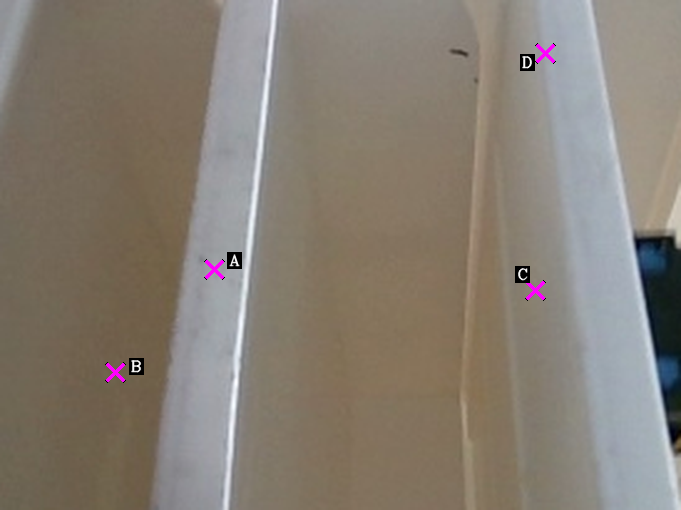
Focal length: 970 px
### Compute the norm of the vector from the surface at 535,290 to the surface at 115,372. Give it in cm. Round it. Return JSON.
{"result_cm": 14}

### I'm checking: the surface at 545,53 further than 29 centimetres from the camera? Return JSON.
{"result": false}

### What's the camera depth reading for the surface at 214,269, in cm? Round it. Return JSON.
{"result_cm": 17}

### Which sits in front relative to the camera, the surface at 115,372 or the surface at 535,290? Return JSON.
{"result": "surface at 535,290"}

